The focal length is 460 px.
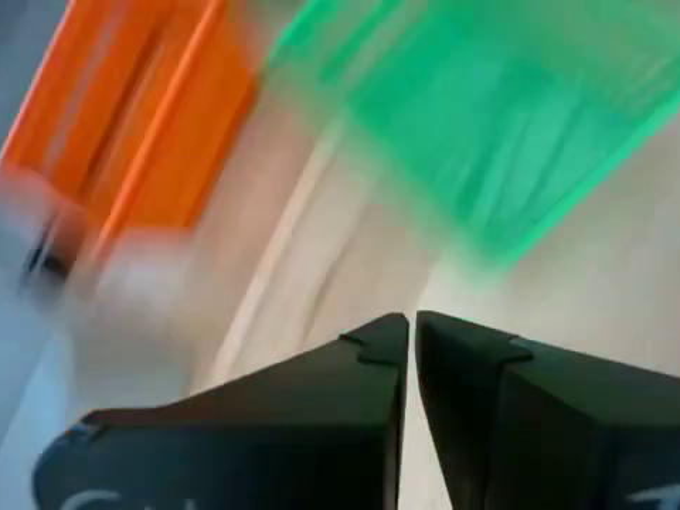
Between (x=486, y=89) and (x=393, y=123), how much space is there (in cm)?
5.2

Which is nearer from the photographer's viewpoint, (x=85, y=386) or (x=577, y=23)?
(x=577, y=23)

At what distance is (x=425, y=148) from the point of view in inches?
9.58

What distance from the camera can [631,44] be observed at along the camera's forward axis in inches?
8.38

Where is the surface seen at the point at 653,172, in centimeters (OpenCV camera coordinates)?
(14.1, -3.7, 19.7)

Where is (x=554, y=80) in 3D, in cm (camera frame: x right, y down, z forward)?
(10.8, -8.8, 22.4)

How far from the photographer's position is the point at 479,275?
0.715 feet

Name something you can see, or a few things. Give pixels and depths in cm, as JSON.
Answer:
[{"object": "askew green basket", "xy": [516, 114], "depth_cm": 22.8}]

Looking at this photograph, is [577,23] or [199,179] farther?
[199,179]

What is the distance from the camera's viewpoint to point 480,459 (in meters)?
0.069

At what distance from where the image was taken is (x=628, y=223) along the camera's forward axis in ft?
0.647

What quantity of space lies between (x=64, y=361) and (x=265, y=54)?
240 millimetres

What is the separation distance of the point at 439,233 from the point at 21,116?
25.2cm

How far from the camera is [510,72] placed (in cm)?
23.4

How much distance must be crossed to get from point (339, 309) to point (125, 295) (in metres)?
0.151

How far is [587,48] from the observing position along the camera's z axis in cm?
22.1

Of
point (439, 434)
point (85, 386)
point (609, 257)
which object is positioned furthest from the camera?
point (85, 386)

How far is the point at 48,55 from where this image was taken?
276 millimetres
